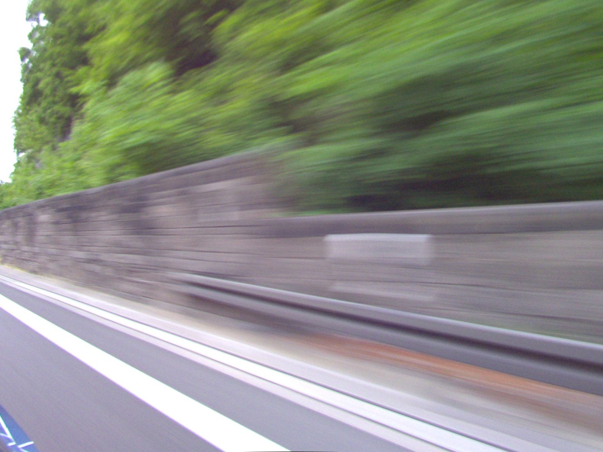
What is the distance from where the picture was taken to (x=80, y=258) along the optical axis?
984 cm

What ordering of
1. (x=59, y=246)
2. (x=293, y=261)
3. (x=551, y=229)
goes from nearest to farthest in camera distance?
(x=551, y=229)
(x=293, y=261)
(x=59, y=246)

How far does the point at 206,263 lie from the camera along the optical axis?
5.89 metres

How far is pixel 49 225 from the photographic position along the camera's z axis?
465 inches

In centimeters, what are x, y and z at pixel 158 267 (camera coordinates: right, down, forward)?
(-264, 74, 691)

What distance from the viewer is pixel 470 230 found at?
3.95m

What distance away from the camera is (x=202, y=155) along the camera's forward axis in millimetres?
11410

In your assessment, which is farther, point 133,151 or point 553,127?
point 133,151

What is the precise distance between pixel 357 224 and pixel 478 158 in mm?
2599

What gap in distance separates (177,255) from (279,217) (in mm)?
2437

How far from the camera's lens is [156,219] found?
23.1 feet

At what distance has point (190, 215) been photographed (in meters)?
6.32

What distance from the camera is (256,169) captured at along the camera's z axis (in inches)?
207

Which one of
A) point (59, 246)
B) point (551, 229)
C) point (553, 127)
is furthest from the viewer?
point (59, 246)

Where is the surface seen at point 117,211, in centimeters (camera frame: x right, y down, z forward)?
(-412, -31, 835)

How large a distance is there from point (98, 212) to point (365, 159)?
6.62 metres

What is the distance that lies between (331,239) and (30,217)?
44.5 ft

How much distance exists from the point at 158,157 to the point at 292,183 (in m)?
6.98

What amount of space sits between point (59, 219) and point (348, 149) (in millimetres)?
9290

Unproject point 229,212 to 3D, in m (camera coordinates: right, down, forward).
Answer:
(-1.07, -0.20, 5.55)

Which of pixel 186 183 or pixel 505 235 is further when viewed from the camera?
pixel 186 183

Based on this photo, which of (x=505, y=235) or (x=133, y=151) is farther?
(x=133, y=151)

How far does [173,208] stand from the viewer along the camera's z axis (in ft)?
21.8
